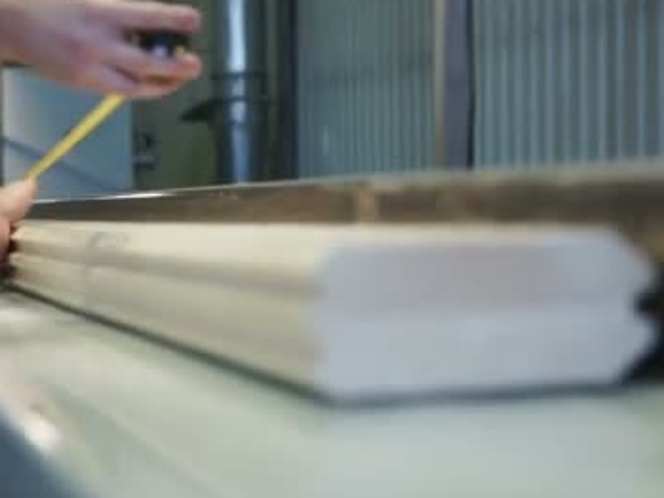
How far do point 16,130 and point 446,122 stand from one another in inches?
60.3

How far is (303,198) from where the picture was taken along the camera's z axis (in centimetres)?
90

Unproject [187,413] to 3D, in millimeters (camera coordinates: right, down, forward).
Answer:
(-68, 78, 545)

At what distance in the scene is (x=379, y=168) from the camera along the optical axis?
3.37 meters

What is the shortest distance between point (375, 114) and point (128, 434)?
2950mm

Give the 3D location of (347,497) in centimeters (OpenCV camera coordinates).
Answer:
(1, 8, 39)

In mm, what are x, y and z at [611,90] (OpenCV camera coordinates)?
(541, -307, 2239)

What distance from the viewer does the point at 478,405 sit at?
52 cm

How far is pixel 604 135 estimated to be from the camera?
2.26 m

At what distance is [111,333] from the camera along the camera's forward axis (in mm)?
874

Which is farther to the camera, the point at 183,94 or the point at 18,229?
the point at 183,94

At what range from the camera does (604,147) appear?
7.43 ft

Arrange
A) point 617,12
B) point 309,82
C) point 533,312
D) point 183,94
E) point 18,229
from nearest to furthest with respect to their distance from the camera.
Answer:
1. point 533,312
2. point 18,229
3. point 617,12
4. point 309,82
5. point 183,94

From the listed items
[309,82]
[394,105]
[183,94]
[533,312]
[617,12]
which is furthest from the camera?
[183,94]

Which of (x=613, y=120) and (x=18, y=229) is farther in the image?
(x=613, y=120)

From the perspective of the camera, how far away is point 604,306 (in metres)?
0.53

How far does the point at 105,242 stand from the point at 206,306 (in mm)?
300

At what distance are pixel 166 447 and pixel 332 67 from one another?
3301mm

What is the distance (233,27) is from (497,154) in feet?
3.86

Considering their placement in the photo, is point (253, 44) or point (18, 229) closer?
point (18, 229)

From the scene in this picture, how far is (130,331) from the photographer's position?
87cm

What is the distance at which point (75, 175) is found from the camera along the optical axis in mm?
3337

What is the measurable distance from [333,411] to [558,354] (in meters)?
0.11
